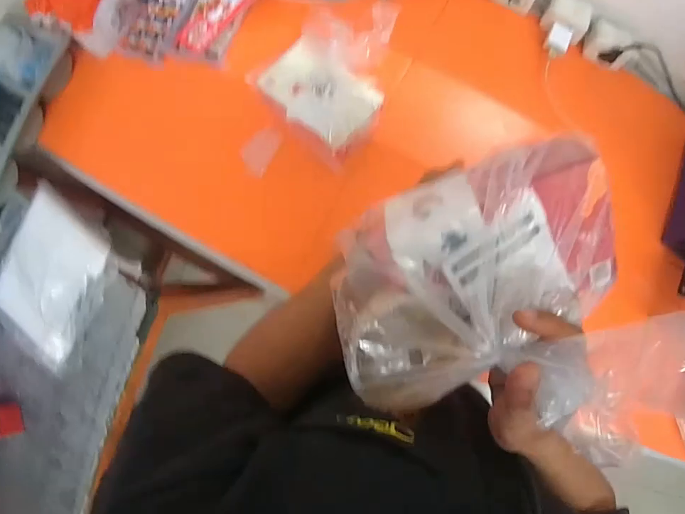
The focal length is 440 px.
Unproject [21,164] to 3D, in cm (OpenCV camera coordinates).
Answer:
(-64.8, -17.2, 68.4)

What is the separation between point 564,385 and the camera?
214mm

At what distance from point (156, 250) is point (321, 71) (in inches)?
39.93

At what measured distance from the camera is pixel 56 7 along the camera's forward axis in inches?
23.84

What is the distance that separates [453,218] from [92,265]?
0.63m

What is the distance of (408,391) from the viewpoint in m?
0.28

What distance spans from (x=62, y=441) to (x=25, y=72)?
72.0cm

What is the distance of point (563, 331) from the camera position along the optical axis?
0.719 ft

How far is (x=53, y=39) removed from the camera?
621mm

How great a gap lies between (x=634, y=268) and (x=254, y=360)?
0.68m

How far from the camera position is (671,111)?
631 millimetres

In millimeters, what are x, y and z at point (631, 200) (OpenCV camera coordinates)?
(526, -99, 667)

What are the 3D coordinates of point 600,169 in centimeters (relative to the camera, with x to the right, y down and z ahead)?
(17.1, -5.7, 25.1)

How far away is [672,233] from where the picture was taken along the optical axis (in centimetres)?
63.7

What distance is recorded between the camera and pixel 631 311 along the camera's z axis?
66.9cm

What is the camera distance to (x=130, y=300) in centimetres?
67.9
